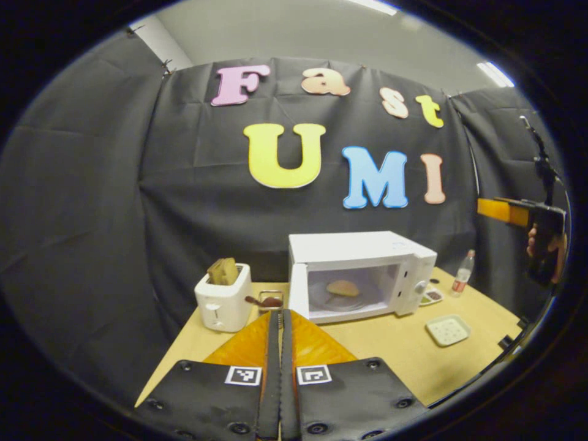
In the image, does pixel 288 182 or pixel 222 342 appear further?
pixel 288 182

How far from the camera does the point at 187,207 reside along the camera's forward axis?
718 mm

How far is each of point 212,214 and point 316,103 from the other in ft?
2.50

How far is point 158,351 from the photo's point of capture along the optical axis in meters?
0.58

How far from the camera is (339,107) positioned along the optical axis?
31.48 inches

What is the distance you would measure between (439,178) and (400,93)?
0.63m

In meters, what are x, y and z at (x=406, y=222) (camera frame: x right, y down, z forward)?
(0.587, 0.010, 0.901)

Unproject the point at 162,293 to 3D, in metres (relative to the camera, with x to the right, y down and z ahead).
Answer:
(-0.665, 0.425, 0.765)

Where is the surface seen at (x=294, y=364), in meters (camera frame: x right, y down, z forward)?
(0.002, 0.078, 0.070)

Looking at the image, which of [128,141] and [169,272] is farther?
[169,272]

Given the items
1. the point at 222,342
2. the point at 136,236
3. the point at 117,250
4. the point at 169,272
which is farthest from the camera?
the point at 169,272

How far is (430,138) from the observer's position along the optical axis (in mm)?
859

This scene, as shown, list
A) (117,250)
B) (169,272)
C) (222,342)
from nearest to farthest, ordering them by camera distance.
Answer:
(222,342) < (117,250) < (169,272)

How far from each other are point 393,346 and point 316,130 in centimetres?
96.7

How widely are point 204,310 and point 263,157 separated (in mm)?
664

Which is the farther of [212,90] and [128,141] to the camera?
[212,90]

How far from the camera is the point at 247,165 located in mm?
750

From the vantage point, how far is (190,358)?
1.055 ft

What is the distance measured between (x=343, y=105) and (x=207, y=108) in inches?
26.03

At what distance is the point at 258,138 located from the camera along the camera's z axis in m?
0.76

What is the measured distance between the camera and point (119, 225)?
1.740ft

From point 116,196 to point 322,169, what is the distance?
0.86m

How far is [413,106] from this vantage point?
2.714ft
